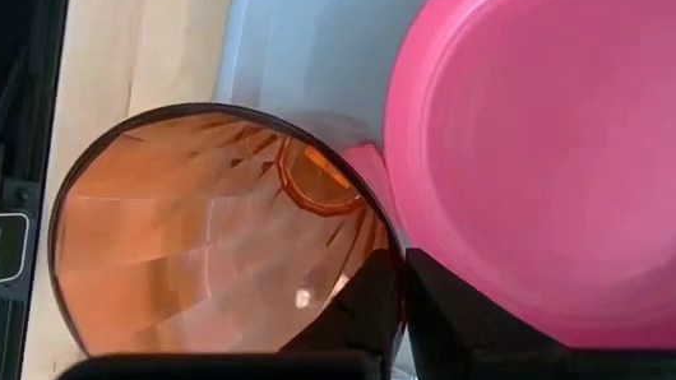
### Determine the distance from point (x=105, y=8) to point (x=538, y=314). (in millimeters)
Roughly 355mm.

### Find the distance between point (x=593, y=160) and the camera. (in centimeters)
The camera is 23.8cm from point (x=593, y=160).

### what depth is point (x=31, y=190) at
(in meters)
Estimated at 0.274m.

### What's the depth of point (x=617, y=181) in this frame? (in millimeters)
235mm.

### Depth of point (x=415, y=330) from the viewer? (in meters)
Somewhere near 0.087m.

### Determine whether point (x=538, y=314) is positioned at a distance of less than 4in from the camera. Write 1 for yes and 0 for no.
0

